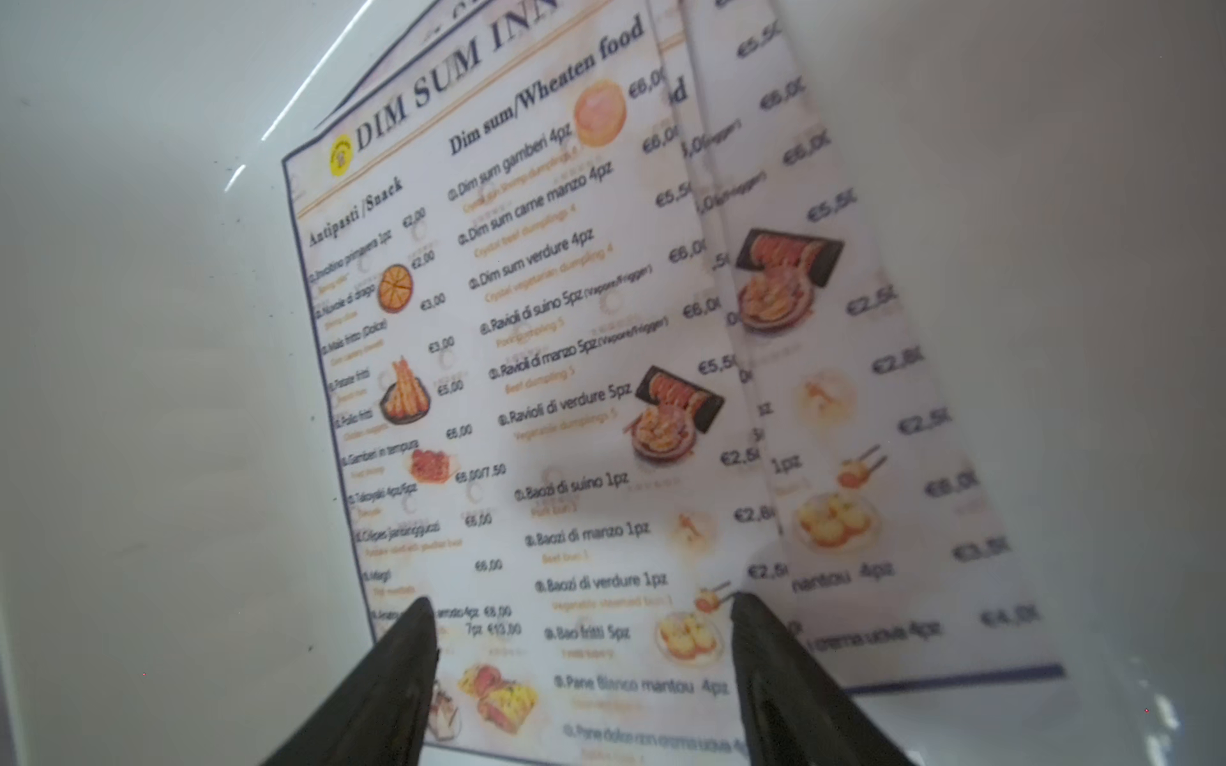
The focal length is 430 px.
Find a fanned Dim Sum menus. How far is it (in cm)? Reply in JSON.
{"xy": [644, 421], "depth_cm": 10.4}
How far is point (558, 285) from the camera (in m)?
0.11
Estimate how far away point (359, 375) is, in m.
0.14
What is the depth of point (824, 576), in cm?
9.0
